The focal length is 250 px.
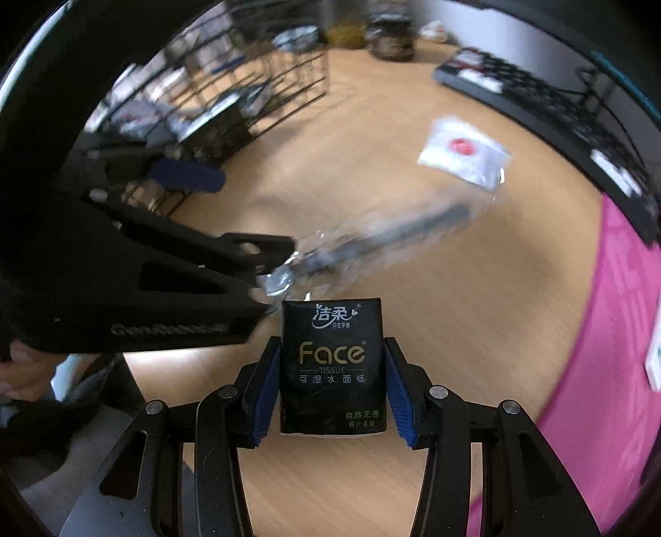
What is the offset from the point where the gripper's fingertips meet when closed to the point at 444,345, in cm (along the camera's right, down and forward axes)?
(6.3, 0.2, 0.0)

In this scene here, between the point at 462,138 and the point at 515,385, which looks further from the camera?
the point at 462,138

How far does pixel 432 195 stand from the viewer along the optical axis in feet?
0.52

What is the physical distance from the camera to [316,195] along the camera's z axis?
0.573ft

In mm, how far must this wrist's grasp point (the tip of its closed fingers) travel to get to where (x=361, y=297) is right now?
35

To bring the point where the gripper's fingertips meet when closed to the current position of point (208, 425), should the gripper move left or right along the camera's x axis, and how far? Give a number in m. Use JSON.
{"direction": "left", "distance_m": 0.034}

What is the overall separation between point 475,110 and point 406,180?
134mm

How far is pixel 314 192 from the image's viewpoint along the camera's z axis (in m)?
0.18

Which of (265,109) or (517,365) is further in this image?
(265,109)

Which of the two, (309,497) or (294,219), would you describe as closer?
(309,497)

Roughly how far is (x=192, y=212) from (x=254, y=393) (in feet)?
0.59

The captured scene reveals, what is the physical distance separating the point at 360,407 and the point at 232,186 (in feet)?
0.61

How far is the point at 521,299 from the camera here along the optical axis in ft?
0.42

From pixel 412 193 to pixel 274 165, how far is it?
112 millimetres

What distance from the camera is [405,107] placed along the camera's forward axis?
0.636ft

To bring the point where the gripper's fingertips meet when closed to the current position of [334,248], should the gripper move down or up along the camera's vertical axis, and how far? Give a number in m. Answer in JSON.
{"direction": "up", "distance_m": 0.054}

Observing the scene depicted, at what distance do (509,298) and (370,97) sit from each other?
0.713 ft

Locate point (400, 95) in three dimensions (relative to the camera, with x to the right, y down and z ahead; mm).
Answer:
(71, -182, 201)

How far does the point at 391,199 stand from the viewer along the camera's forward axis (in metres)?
0.16

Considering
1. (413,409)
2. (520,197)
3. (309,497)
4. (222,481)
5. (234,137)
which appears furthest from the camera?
(234,137)

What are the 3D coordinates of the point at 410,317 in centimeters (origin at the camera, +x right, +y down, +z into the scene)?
(4.6, 2.2, 13.8)

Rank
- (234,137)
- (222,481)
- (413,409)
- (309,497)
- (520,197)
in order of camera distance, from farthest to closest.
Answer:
(234,137), (520,197), (309,497), (413,409), (222,481)

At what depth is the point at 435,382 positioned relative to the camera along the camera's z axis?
0.408ft

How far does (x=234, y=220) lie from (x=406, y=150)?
5.63 inches

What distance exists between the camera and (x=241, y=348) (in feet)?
0.49

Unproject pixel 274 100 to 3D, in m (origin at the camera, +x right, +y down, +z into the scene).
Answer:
(-0.061, -0.196, 0.230)

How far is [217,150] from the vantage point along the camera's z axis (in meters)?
0.19
